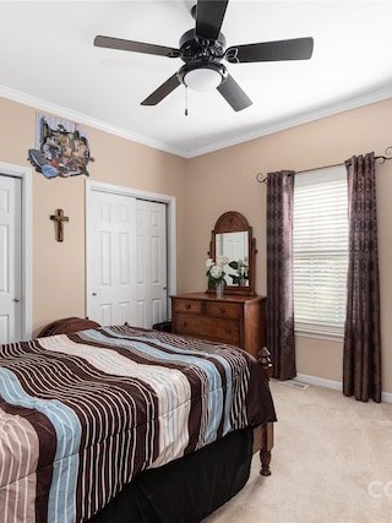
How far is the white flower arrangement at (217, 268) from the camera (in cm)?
400.8
